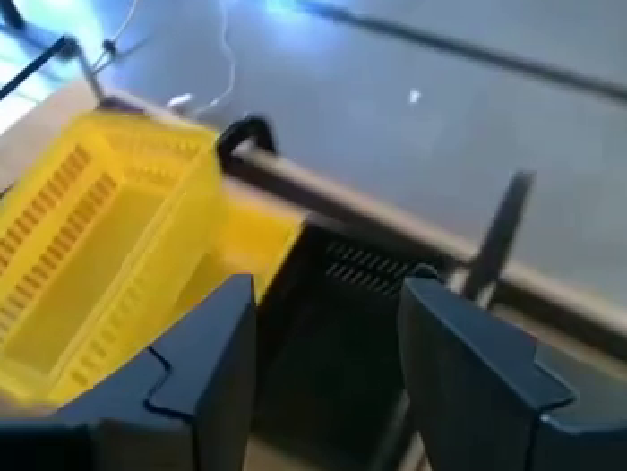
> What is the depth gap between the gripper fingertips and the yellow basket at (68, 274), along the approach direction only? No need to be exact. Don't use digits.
twenty-five centimetres
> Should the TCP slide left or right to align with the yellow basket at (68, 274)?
left
